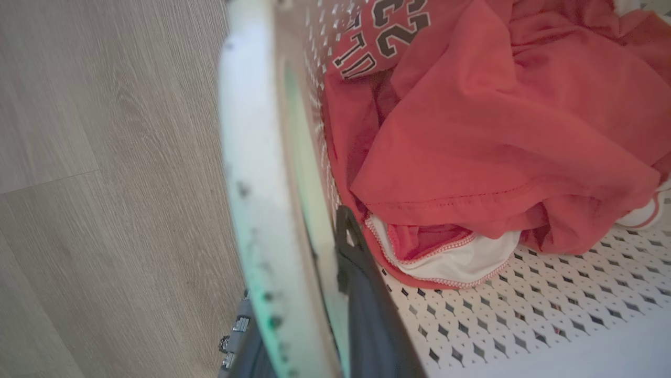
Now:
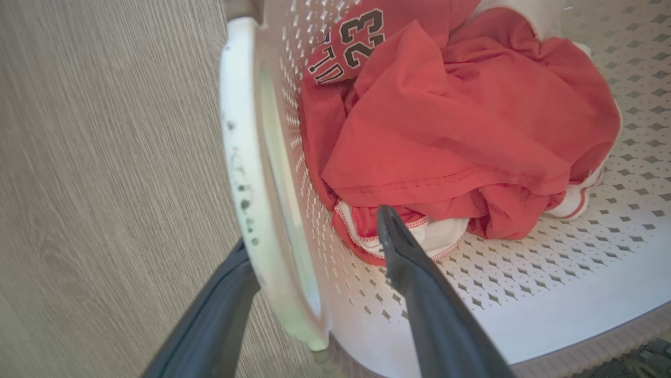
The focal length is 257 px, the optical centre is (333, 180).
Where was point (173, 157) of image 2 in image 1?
[212, 32]
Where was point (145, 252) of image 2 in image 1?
[190, 100]
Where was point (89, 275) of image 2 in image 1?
[149, 116]
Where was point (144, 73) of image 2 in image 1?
out of view
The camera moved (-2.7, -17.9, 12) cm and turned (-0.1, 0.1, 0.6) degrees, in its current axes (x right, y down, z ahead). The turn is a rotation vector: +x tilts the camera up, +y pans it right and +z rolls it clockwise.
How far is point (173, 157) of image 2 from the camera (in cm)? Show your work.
In image 1: (212, 32)
Lens distortion: small
Corrected for the turn = (212, 32) rotated by (0.1, -0.1, -0.6) degrees = (210, 33)
Shift in y = 33 − 157 = -124 px
Pixels from centre = 33 − 180 = -147 px
Depth = (focal length × move down − pixels from centre × move ahead) / shift = (257 × (-17.9) − (-147) × 12) / (-124) = (-4600.3 − (-1764)) / (-124) = -2836.3 / (-124) = 22.9 cm
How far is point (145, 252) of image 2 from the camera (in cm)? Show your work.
In image 1: (190, 100)
Lens distortion: small
Corrected for the turn = (190, 100) rotated by (0.1, -0.1, -0.6) degrees = (189, 101)
Shift in y = 101 − 252 = -151 px
Pixels from centre = 101 − 180 = -79 px
Depth = (focal length × move down − pixels from centre × move ahead) / shift = (257 × (-17.9) − (-79) × 12) / (-151) = (-4600.3 − (-948)) / (-151) = -3652.3 / (-151) = 24.2 cm
